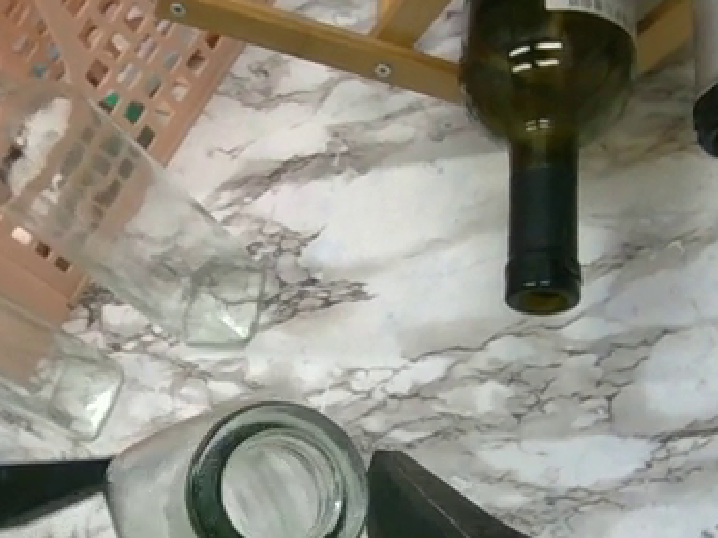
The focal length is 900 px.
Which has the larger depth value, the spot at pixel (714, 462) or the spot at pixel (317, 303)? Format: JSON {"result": "spot at pixel (317, 303)"}
